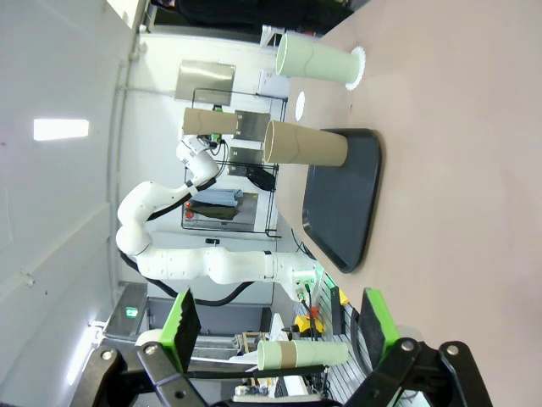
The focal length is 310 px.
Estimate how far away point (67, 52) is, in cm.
210.4
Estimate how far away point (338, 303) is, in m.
0.87
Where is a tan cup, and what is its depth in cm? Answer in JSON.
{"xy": [290, 143], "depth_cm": 56.3}
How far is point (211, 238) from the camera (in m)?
4.39
